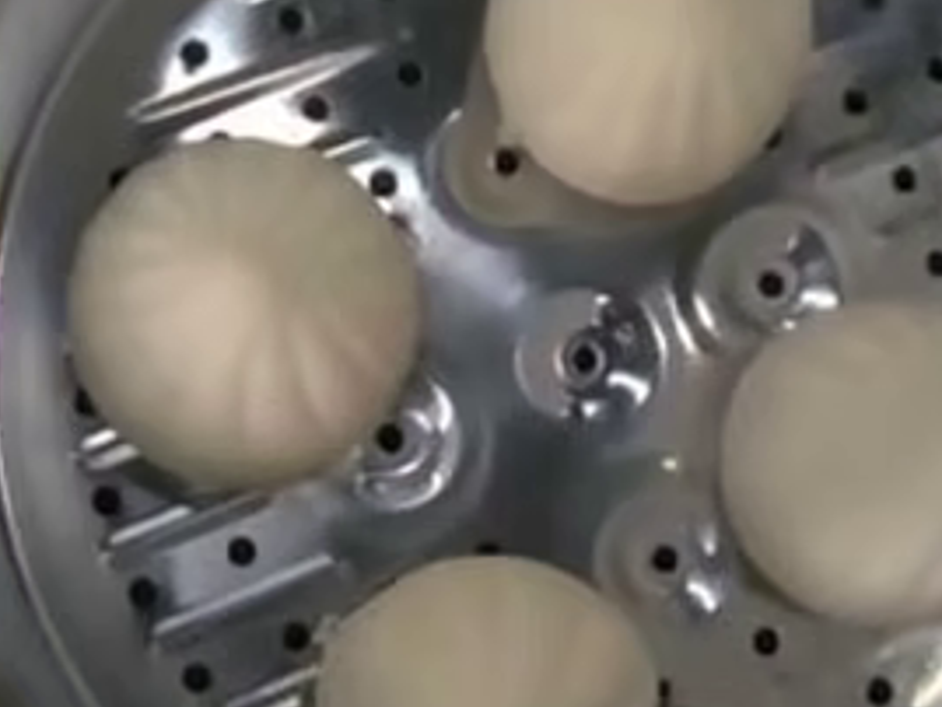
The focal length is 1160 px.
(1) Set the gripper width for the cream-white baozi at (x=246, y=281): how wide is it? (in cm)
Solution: roughly 7.0 centimetres
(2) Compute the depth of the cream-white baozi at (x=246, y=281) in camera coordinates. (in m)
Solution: roughly 0.221 metres
